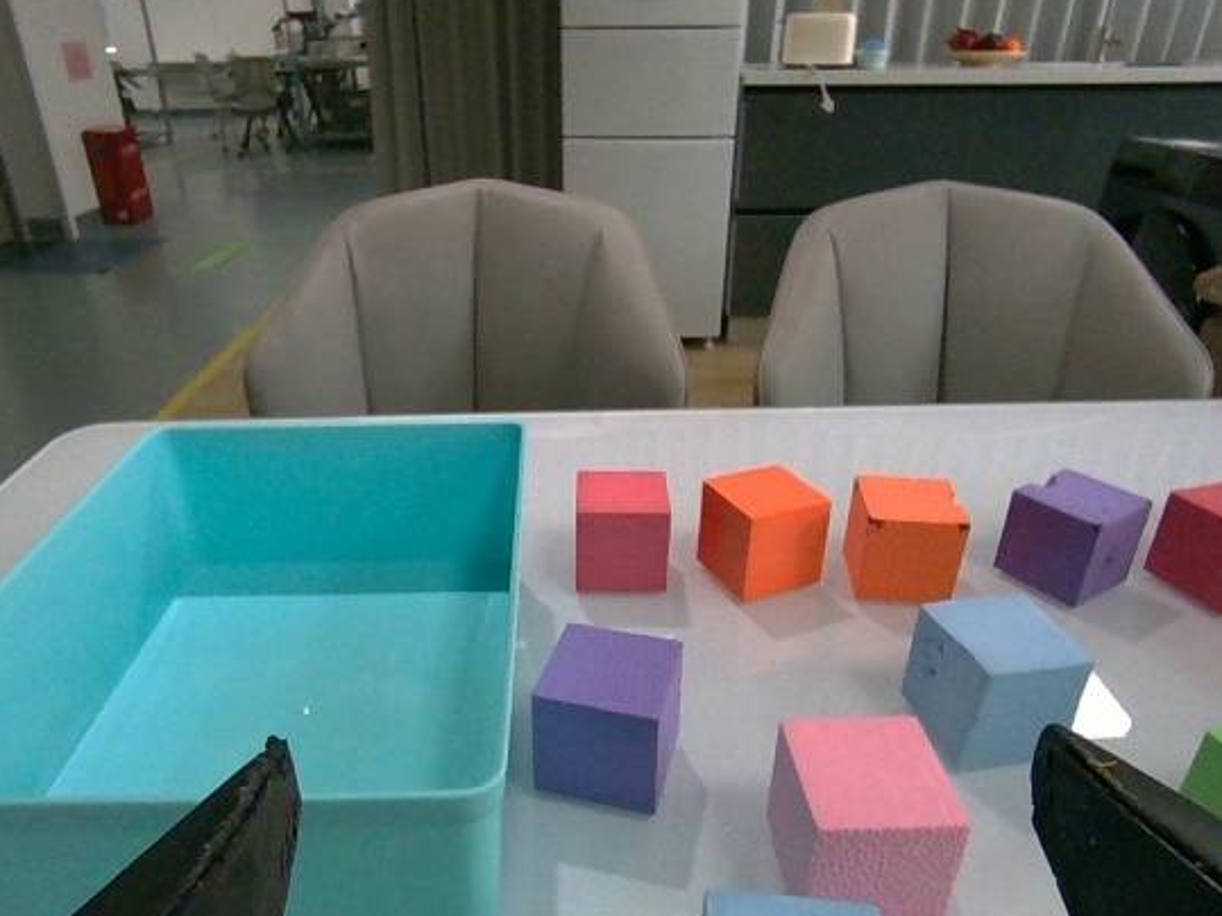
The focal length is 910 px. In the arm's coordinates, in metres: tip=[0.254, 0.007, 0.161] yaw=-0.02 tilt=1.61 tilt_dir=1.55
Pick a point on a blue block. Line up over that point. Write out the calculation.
Blue block: pixel (994, 669)
Spot straight below the gripper: below the image
Error right in the image ≈ 0.199 m
Error up in the image ≈ 0.258 m
Image right, in the arm's axes = (cos(yaw), sin(yaw)) = (cos(-0.02), sin(-0.02)) = (1.000, -0.020)
Image up, in the arm's axes = (-sin(yaw), cos(yaw)) = (0.020, 1.000)
Move = error right · image right + error up · image up = 0.199 · (1.000, -0.020) + 0.258 · (0.020, 1.000) = (0.204, 0.254) m
New position = tip + move = (0.254, 0.007) + (0.204, 0.254) = (0.458, 0.261) m
Length of the move = √(0.204² + 0.254²) = 0.326 m
Lined up to begin with (within 0.02 m)? 0.326 ≥ 0.02, so no
